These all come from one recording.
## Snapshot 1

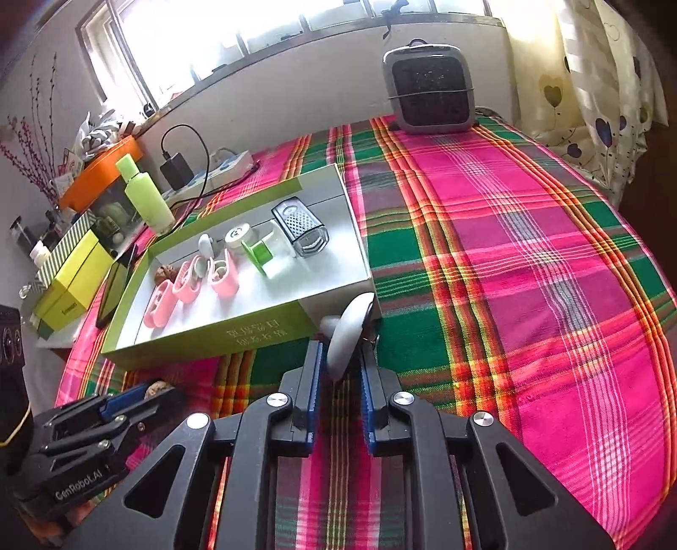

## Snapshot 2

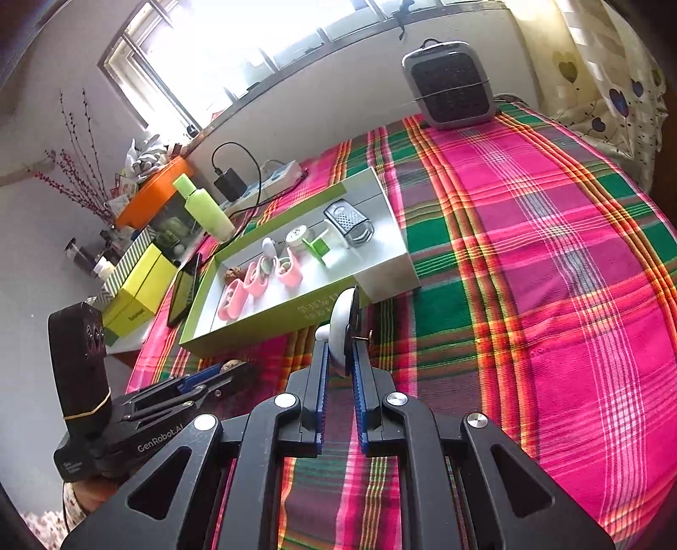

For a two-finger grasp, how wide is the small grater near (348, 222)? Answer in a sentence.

I'd say 0.026 metres.

